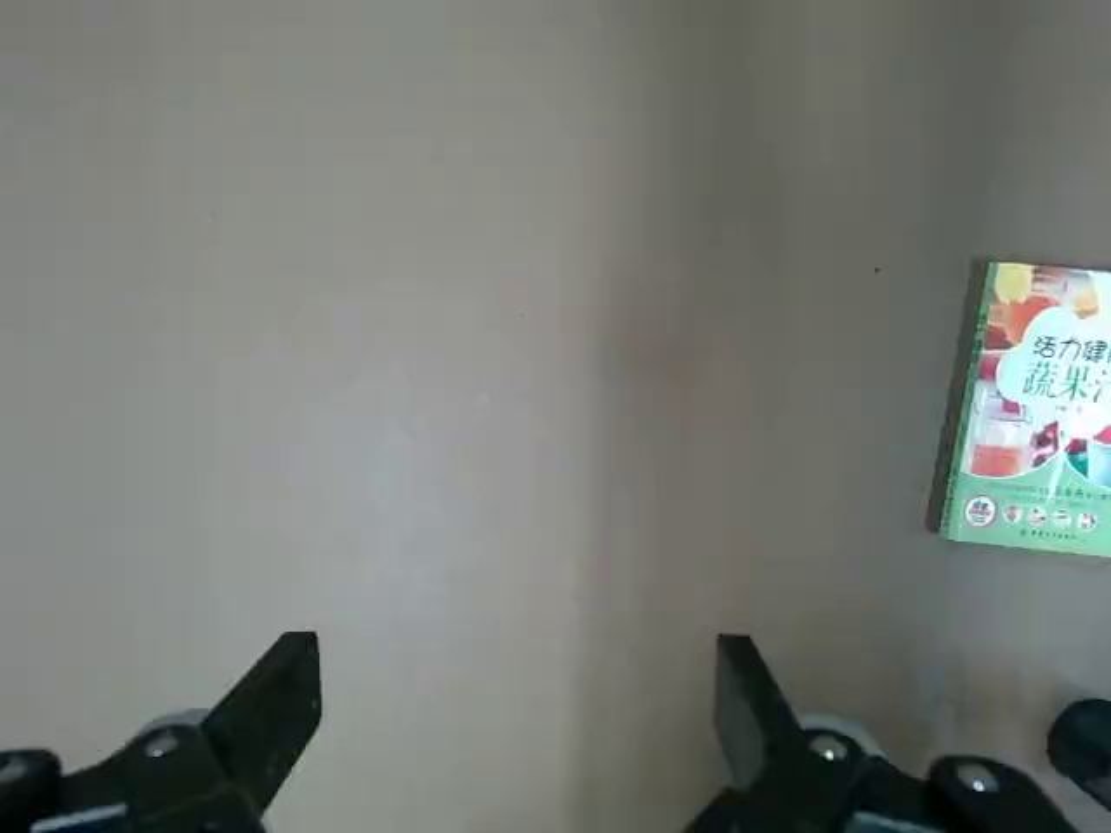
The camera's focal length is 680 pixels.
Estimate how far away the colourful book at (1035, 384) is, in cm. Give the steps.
Physical size ≈ 24.0 cm
Edge pixels: (1019, 546), (1047, 266)
Apparent size = √((1047 − 1019)² + (546 − 266)²) = 281 px
Depth = focal length × physical size / apparent size = 680 × 24.0 / 281 = 58.1 cm
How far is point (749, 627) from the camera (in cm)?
60.2
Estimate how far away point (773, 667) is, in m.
0.61
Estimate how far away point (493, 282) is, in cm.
55.2
